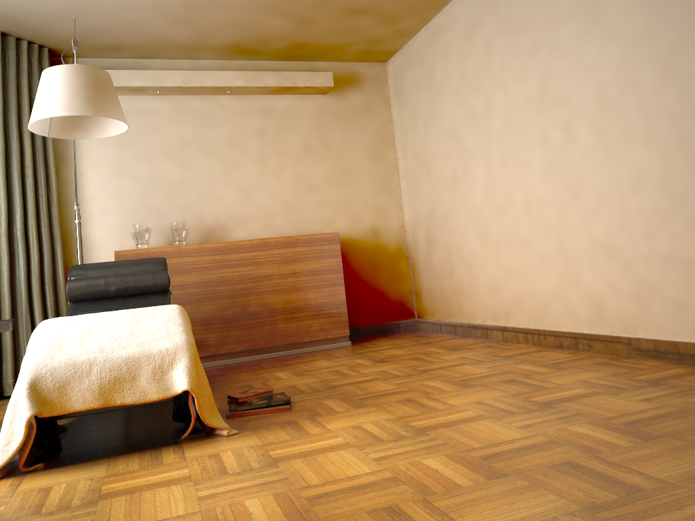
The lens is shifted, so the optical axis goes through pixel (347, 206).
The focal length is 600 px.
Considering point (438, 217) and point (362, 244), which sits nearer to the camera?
point (438, 217)

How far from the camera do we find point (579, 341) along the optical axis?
11.0 feet

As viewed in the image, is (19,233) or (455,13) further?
(455,13)

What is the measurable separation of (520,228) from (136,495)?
9.16 feet

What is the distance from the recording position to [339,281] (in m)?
4.71

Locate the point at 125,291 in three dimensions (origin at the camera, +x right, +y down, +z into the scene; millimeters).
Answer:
(-1299, 496, 3502)

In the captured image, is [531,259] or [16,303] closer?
[531,259]

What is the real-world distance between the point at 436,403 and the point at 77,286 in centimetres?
216

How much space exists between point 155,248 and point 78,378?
2.22 meters

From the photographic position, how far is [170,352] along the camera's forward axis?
2289mm

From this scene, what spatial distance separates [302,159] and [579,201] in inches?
101

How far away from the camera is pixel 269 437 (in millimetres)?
2215

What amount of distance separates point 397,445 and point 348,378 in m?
1.33

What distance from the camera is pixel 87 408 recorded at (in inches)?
83.8

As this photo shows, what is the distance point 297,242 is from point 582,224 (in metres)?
2.17

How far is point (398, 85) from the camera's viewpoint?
17.7ft

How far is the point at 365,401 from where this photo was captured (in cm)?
263

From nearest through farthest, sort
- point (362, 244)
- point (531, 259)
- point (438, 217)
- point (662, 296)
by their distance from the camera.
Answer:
point (662, 296) < point (531, 259) < point (438, 217) < point (362, 244)

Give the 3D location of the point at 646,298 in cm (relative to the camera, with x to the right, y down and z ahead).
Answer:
(145, 44, 290)

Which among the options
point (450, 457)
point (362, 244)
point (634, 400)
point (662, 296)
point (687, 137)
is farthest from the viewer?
point (362, 244)

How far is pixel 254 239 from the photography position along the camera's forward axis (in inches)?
179

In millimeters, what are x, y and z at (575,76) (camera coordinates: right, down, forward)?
(1243, -705, 3262)

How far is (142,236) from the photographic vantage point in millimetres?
4382
